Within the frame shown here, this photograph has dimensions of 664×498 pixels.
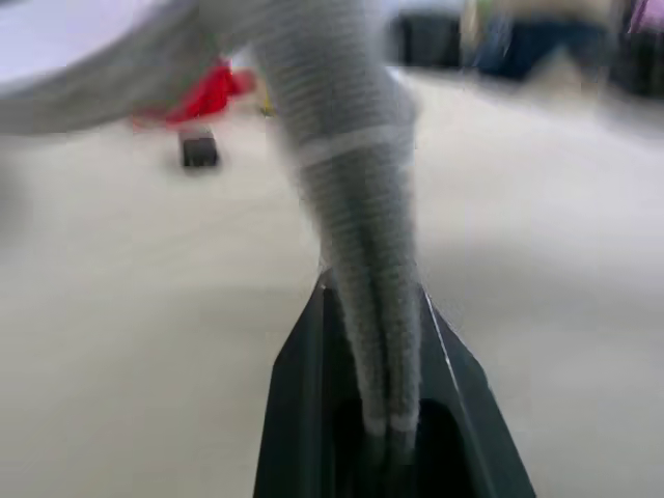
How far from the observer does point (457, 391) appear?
6.2 centimetres

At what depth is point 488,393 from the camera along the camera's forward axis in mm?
64

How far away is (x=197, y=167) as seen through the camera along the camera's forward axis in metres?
0.41

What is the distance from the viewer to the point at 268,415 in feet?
0.20

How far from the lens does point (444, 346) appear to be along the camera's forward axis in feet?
0.22
